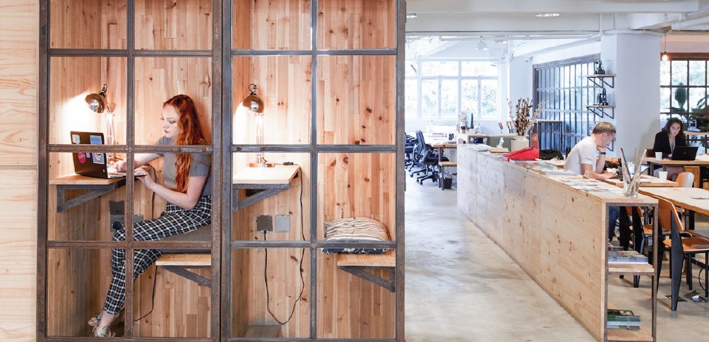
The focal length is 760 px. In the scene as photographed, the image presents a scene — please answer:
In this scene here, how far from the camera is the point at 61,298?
161 inches

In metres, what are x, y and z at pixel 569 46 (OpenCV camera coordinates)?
(4.73, -2.72, 16.49)

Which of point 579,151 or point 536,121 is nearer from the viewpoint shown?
point 579,151

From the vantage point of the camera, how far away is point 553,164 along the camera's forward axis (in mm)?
7614

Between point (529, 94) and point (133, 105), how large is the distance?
16.9 meters

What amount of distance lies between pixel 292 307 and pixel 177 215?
1045 mm

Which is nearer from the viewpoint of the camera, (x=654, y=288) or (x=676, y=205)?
(x=654, y=288)

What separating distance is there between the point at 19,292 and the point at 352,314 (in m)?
1.89

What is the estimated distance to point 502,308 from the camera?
19.1 feet

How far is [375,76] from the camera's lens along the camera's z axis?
4659mm

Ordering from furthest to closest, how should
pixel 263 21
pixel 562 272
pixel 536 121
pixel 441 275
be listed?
pixel 536 121 → pixel 441 275 → pixel 562 272 → pixel 263 21

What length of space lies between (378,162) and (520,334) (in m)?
1.59

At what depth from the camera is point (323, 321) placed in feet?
15.6

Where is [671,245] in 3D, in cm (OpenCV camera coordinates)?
(241, 57, 567)

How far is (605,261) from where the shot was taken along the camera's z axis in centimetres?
480

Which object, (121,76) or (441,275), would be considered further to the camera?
(441,275)

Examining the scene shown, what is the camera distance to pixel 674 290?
571cm

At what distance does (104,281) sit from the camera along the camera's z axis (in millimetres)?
4482

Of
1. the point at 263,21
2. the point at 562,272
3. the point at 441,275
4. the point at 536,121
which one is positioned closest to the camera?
the point at 263,21

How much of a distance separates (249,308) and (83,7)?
6.56 feet

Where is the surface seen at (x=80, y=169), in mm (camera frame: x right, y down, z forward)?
(-1370, -5, 3871)

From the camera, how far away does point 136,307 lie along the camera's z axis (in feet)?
15.1

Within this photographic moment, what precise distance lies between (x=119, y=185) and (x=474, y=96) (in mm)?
18843
